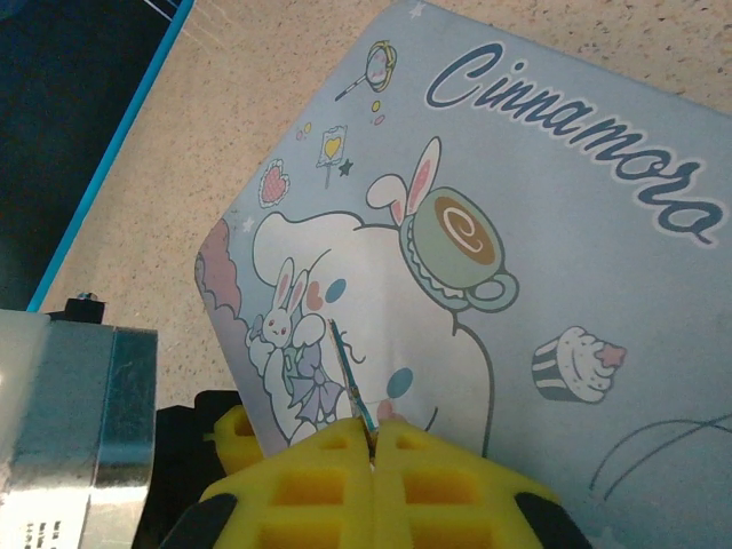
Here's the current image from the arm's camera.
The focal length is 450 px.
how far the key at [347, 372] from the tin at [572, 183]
0.069 metres
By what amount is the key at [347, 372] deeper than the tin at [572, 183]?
0.022 metres
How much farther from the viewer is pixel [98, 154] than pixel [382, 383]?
0.464 metres
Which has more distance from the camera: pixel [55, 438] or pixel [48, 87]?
Pixel [48, 87]
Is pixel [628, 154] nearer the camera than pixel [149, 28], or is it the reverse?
Pixel [628, 154]
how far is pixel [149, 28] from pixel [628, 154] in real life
0.655 metres
